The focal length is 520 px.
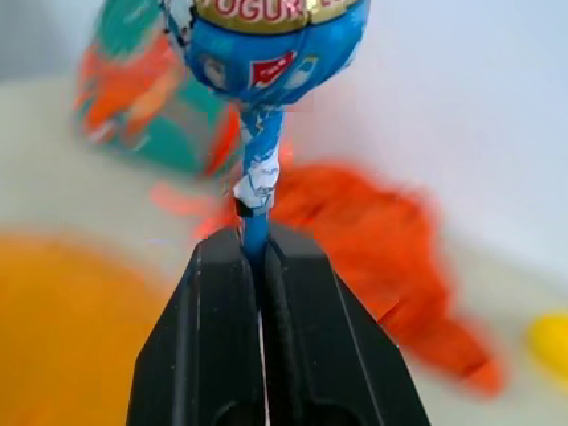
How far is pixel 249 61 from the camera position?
83 millimetres

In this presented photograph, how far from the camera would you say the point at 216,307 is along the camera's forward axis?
68 mm

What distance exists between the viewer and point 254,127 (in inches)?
3.53

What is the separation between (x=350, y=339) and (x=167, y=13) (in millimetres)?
62

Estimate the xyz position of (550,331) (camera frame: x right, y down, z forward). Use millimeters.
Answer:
(249, 112, 520)

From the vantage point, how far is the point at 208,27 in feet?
0.271

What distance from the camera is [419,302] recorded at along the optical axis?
1.689 ft

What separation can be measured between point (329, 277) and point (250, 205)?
20mm

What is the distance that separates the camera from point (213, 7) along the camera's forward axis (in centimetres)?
8.1

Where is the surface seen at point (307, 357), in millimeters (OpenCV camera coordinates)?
(3, 17, 63)

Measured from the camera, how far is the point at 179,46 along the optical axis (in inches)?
3.51

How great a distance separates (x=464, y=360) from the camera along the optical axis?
19.02 inches

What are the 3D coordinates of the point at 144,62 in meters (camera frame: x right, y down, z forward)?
(-0.182, -0.197, 0.665)

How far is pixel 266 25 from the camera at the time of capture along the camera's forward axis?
0.266 feet
